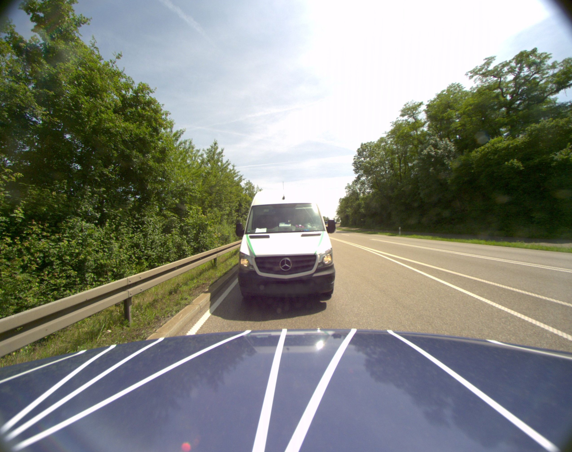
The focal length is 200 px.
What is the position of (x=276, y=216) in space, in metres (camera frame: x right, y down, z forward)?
(-0.27, -0.27, 5.82)

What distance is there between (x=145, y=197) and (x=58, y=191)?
274cm

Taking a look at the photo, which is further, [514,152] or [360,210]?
[360,210]

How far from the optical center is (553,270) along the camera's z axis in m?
6.43

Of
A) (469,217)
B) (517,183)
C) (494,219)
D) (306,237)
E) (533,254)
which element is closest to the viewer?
(306,237)

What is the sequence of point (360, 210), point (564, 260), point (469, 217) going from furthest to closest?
point (360, 210) > point (469, 217) > point (564, 260)

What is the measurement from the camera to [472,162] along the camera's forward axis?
19.8 metres

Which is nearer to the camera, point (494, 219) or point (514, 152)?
point (514, 152)

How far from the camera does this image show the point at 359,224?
64344 mm

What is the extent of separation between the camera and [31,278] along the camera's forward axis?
12.6ft

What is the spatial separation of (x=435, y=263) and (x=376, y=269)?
2.61 meters

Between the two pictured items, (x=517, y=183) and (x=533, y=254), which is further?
(x=517, y=183)

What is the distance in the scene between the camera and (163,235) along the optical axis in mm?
9323

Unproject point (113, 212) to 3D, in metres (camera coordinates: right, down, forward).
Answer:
(-5.32, -0.41, 6.30)

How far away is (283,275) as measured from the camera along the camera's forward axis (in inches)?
136

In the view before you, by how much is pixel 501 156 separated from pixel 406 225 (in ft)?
61.6

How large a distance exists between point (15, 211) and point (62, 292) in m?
1.96

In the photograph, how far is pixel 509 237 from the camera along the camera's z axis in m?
17.8

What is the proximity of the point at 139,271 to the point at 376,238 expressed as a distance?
20.2 metres

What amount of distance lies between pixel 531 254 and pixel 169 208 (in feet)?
54.3

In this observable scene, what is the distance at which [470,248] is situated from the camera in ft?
38.6

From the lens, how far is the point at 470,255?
9.46 metres

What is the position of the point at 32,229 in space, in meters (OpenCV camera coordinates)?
(-5.19, 0.08, 4.17)
